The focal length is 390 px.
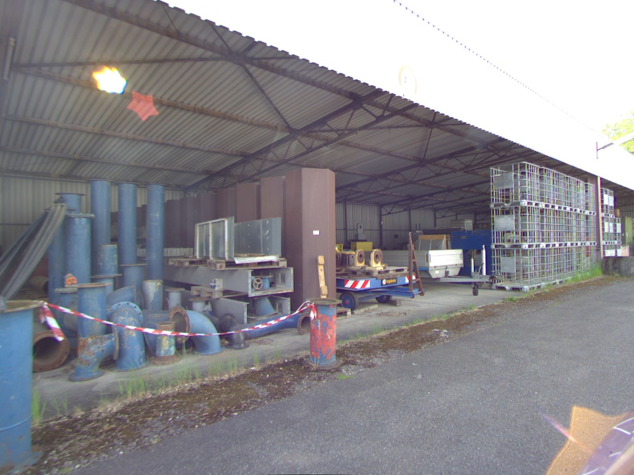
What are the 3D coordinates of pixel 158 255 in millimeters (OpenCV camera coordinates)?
(-3506, 375, 8648)

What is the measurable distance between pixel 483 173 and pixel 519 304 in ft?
51.9

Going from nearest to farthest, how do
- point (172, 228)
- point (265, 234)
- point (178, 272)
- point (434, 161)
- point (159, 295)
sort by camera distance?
point (265, 234) < point (159, 295) < point (178, 272) < point (172, 228) < point (434, 161)

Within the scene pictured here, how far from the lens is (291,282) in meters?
7.23

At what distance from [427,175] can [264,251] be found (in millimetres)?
16905

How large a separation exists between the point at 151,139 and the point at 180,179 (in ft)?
18.4

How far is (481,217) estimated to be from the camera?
40172mm

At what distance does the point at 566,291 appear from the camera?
1095cm

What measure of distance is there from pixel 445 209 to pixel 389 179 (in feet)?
50.5

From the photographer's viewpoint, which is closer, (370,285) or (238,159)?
(370,285)

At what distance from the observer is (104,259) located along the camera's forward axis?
21.3 feet

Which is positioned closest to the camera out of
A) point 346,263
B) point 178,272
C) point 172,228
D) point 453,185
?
point 178,272

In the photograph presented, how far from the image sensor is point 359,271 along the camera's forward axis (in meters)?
8.15

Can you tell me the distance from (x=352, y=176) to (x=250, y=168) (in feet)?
19.0

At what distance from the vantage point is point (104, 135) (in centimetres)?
1202

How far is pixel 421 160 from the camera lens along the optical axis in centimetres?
1788

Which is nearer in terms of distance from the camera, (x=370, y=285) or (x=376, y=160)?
(x=370, y=285)

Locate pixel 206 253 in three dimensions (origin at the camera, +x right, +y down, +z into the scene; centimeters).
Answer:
(-201, 28, 711)

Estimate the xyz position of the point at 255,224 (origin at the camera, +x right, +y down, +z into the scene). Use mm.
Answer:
(-1088, -220, 6937)

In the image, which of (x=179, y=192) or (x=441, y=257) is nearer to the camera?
(x=441, y=257)

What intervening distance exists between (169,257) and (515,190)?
10110mm

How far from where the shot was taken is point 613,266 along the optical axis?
15497mm

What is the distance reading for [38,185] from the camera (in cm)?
1508
